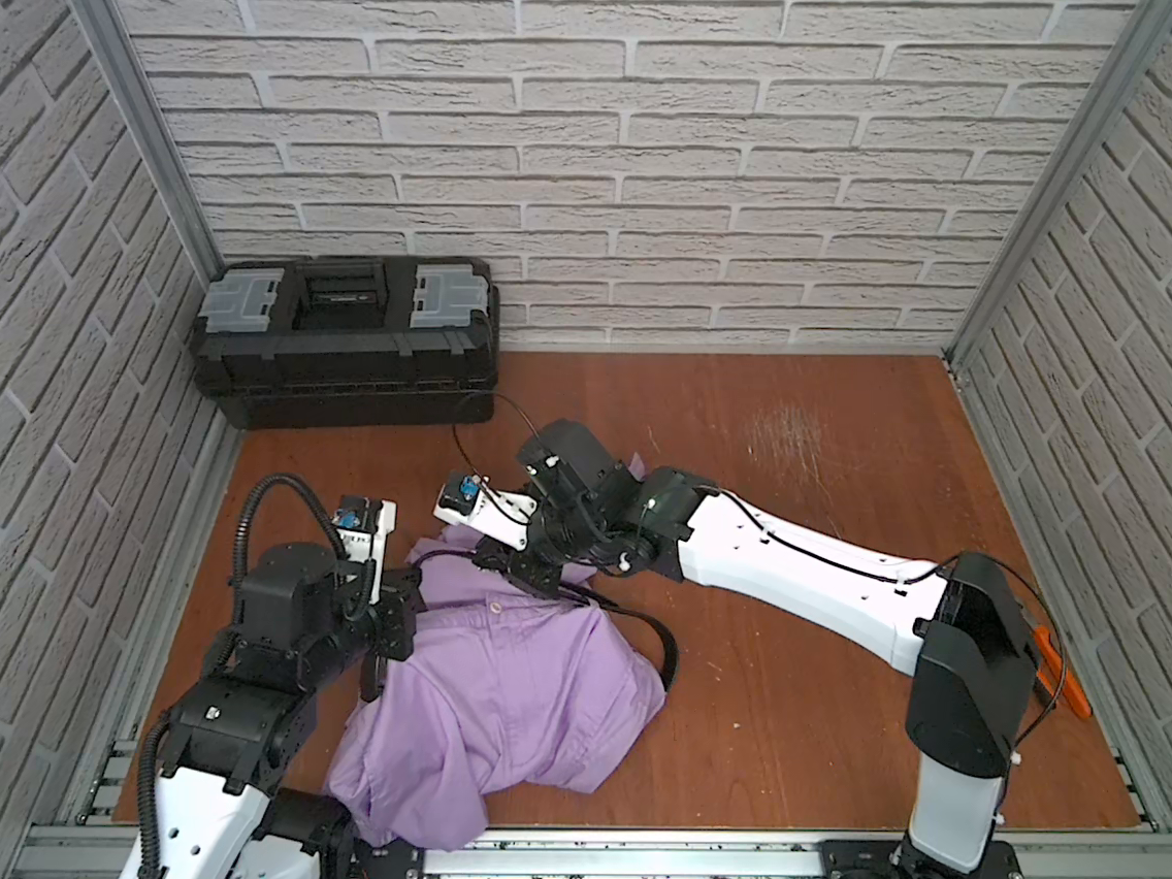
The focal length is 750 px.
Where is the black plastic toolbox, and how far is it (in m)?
(279, 343), 0.995 m
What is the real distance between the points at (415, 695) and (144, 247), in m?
0.689
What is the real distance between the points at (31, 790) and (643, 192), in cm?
101.3
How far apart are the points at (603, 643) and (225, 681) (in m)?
0.389
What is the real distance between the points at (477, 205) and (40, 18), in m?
0.523
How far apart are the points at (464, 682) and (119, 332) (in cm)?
60.2
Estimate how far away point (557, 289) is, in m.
1.181
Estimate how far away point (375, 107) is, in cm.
95.8
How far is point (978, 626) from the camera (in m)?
0.520
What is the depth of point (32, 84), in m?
0.766
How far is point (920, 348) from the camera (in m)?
1.271
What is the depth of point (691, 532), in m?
0.564
